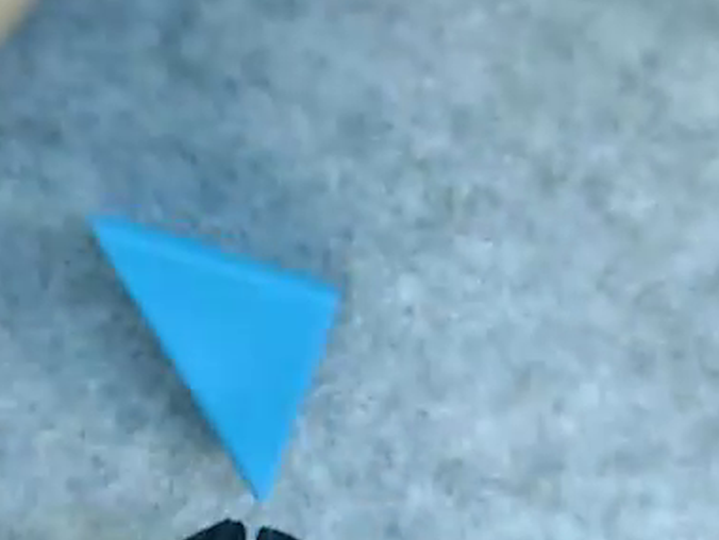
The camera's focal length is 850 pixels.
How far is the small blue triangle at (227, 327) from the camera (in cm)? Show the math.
Physical size ≈ 2.2 cm
Edge pixels: (173, 361), (308, 278)
Apparent size = sqrt((308 - 173)^2 + (361 - 278)^2) = 158 px
Distance from the camera = focal length * physical size / apparent size = 850 * 2.2 / 158 = 11.8 cm
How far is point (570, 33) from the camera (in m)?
0.12
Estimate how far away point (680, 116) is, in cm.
12.1
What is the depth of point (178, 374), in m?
0.13
